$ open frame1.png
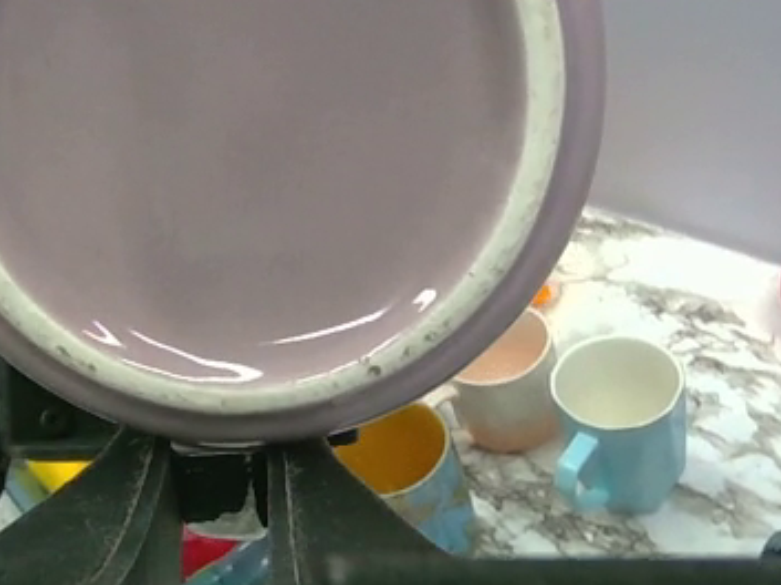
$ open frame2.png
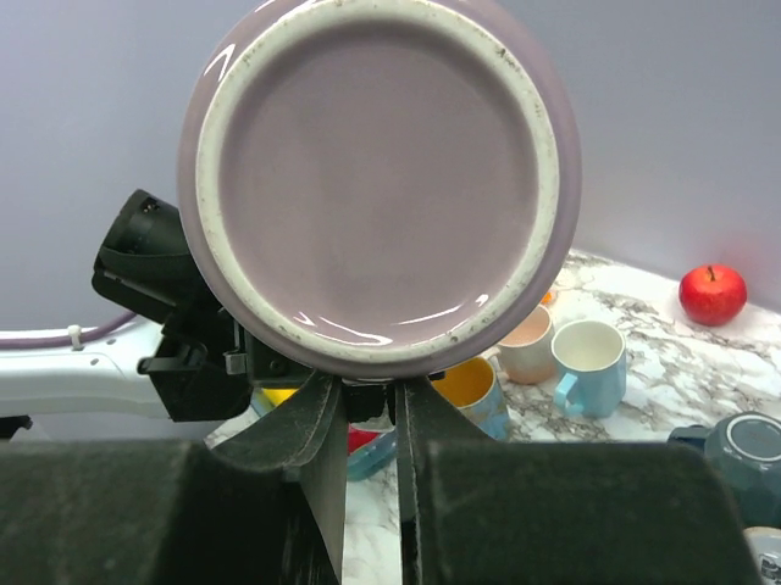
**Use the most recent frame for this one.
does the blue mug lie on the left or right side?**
right

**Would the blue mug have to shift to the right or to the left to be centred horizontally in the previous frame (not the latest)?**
left

